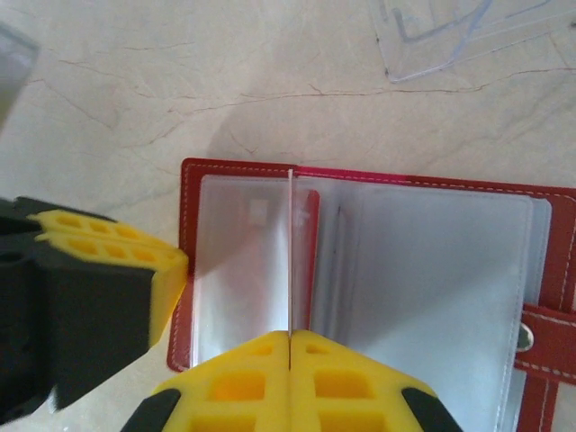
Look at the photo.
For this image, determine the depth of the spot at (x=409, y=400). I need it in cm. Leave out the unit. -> 5.8
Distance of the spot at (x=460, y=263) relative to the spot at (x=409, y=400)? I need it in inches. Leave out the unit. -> 3.0
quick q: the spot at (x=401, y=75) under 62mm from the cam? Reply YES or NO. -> NO
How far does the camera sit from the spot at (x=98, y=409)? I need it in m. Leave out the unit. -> 0.195
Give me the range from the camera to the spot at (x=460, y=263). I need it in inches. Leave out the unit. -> 4.8
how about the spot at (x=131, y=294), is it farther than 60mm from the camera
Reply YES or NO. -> YES
